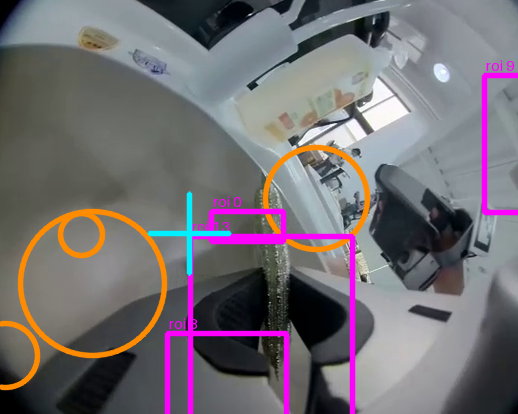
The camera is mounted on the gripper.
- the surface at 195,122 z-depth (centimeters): 11.8
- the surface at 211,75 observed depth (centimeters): 10.5
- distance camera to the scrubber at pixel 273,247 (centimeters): 9.3
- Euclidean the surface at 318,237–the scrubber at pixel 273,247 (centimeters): 19.8
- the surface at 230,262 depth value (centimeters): 16.5
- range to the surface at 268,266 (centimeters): 9.0
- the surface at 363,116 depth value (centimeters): 371.0
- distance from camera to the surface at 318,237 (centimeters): 25.8
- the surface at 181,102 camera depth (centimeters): 10.2
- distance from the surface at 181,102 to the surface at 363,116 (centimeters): 598.5
